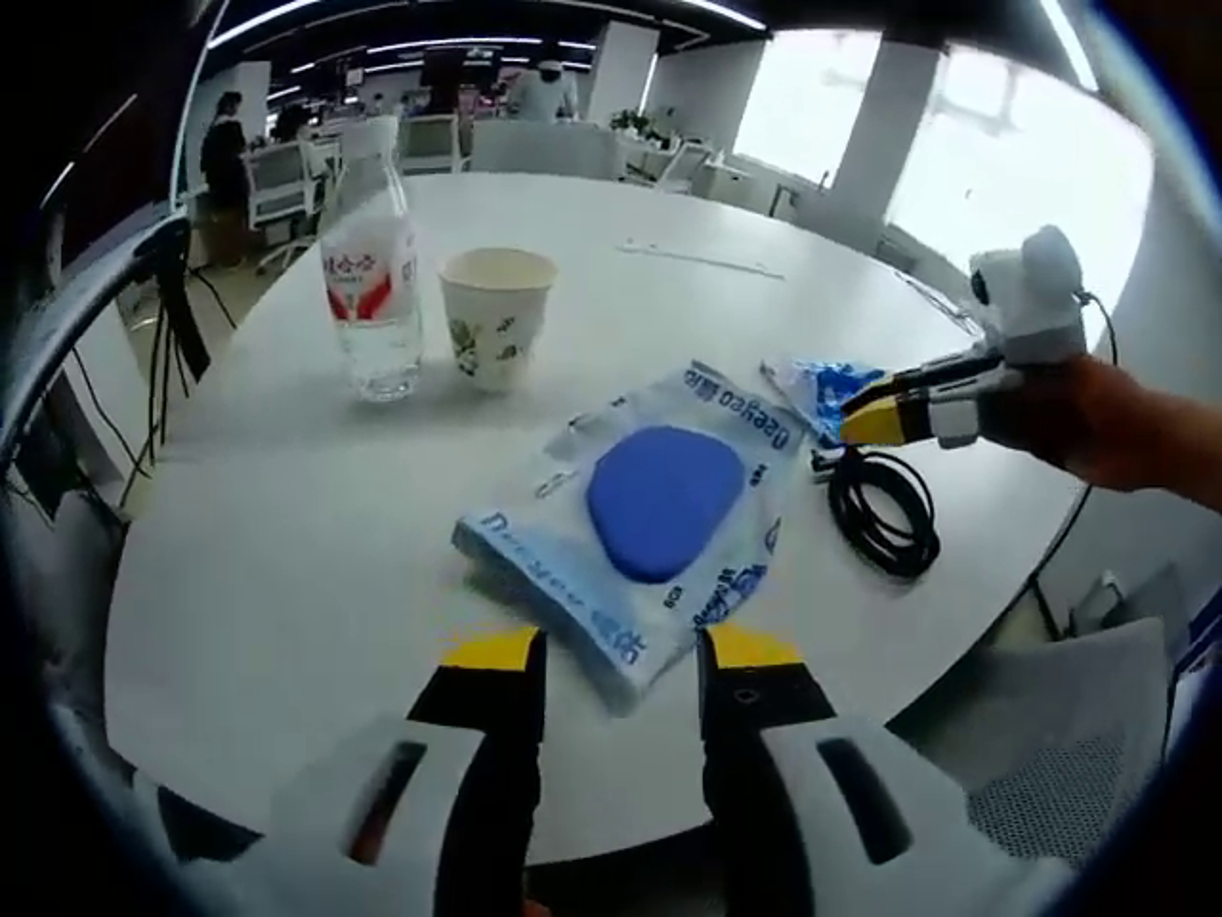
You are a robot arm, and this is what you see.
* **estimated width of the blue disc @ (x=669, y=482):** 7.2 cm
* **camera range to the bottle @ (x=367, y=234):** 14.8 cm
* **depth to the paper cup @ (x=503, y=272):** 23.3 cm
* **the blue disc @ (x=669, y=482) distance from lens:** 21.9 cm
